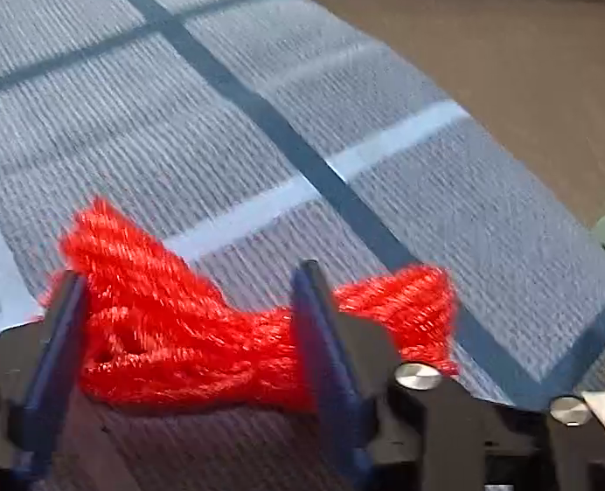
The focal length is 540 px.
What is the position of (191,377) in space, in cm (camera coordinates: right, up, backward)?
(-2.4, -3.1, -11.9)

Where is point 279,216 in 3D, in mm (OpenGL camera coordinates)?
(-7, 9, -172)

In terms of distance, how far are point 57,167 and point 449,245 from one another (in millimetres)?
134

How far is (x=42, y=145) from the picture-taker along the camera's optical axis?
17.1 centimetres

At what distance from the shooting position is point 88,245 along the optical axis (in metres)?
0.125

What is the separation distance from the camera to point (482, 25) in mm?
1153

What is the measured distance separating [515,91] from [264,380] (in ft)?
3.546

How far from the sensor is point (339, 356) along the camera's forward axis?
0.304ft

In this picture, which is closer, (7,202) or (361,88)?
(7,202)

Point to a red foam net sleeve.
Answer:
[191,331]

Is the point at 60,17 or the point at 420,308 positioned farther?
the point at 60,17

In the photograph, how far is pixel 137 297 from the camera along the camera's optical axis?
0.396 ft

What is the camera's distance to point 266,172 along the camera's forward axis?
181mm

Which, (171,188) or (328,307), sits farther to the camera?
(171,188)

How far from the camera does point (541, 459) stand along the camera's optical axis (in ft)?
0.248

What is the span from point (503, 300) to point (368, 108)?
90 mm

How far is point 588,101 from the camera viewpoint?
1.073 metres

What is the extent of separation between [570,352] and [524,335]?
19 millimetres
